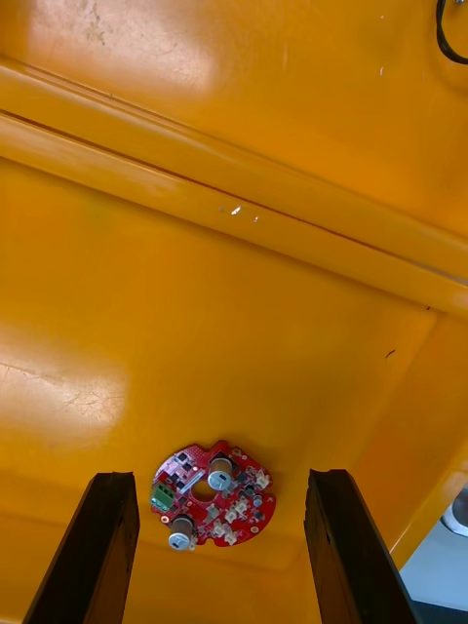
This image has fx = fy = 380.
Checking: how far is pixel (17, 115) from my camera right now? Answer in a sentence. The camera is 0.142 meters from pixel (17, 115).
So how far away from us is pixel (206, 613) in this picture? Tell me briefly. Approximately 0.291 meters.
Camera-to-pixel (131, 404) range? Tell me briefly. Roughly 0.264 meters.
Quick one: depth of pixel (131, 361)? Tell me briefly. Roughly 0.252 meters.
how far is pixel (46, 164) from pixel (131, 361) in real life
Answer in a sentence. I'd say 0.139 meters.
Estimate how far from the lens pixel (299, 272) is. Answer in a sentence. Its depth is about 0.234 meters.
